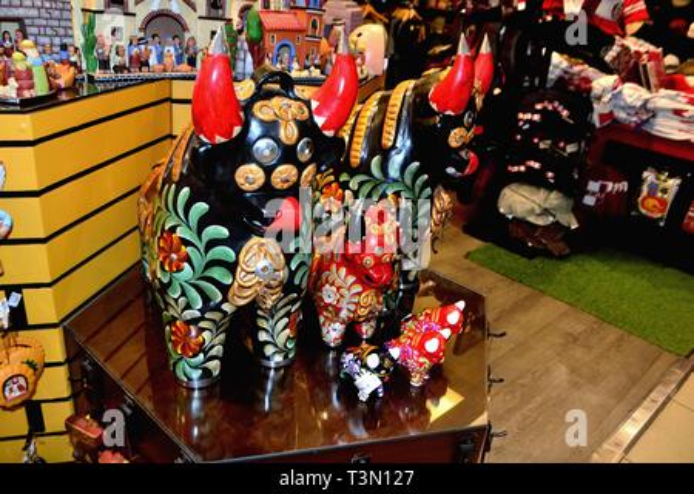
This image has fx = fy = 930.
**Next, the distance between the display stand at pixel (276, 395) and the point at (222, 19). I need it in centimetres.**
The distance is about 82.5 centimetres.

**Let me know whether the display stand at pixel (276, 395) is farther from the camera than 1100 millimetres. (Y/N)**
Y

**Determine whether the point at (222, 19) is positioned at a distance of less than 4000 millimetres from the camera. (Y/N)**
Y

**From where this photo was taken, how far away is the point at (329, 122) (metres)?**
The depth is 1.513 metres.

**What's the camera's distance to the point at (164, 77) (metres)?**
It's 2.001 metres away.

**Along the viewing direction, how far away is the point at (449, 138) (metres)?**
Somewhere near 1.741 metres.

